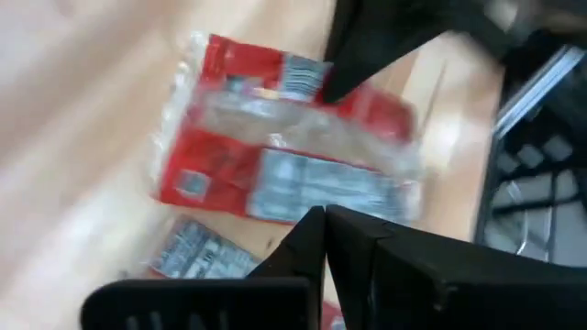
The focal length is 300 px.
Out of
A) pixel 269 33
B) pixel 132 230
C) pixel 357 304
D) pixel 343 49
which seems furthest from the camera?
pixel 269 33

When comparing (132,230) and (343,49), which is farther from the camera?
(132,230)

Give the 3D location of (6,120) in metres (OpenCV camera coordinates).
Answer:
(-0.182, -0.030, 0.185)

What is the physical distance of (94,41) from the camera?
22.0cm

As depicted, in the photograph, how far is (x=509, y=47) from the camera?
124mm

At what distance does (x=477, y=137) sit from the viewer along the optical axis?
0.42 meters

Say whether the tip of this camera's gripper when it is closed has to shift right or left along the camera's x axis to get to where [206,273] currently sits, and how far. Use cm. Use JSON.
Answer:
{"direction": "left", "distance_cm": 7.3}

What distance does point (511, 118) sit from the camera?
456 millimetres

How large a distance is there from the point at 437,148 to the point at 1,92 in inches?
16.09

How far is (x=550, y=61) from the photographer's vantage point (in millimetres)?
427

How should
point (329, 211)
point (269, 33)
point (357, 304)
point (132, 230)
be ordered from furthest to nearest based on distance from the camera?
point (269, 33) > point (132, 230) > point (329, 211) > point (357, 304)

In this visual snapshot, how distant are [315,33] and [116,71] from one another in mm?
207

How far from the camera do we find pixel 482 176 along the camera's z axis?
1.313 ft

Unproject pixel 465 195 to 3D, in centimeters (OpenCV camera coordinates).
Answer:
(21.2, 3.4, 37.0)

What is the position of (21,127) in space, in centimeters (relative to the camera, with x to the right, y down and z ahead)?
(-17.5, -2.6, 18.7)

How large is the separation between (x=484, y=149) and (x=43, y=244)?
0.49 m

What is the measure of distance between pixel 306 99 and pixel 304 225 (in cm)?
10.2

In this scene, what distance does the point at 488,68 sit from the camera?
50.5 centimetres

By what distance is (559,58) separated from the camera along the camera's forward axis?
418 mm

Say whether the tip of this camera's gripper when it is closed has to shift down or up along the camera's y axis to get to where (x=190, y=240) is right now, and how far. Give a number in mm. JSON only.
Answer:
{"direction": "down", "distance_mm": 32}

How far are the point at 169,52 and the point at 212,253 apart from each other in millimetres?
167

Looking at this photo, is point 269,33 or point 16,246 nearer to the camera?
point 16,246

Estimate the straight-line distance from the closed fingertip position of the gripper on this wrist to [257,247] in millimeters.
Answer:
134

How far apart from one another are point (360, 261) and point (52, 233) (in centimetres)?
20.3

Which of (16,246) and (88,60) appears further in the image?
(88,60)

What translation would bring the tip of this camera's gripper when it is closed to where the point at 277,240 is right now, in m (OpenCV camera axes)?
(-0.025, 0.039, 0.131)

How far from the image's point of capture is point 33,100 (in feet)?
0.63
